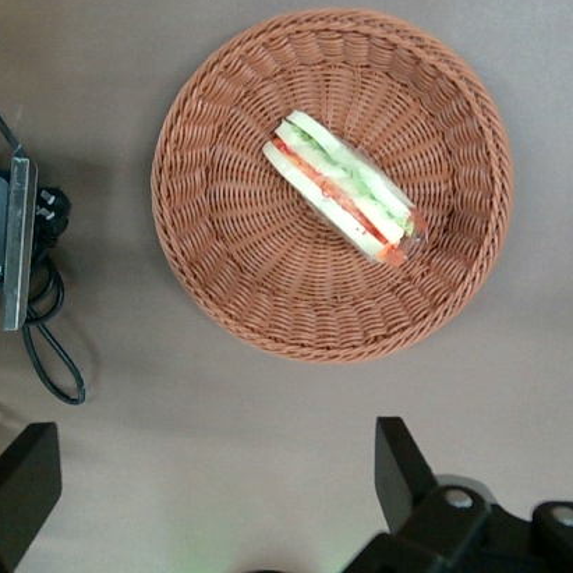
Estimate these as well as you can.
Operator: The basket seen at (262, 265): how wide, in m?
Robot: ~0.290 metres
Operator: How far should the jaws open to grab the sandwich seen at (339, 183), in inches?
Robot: ~2.0 inches
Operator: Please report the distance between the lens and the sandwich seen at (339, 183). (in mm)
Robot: ~402 millimetres
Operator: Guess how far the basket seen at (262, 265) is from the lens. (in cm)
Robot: ~50.6 centimetres
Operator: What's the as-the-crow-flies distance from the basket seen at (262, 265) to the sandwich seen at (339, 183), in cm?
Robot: ~13.8 centimetres
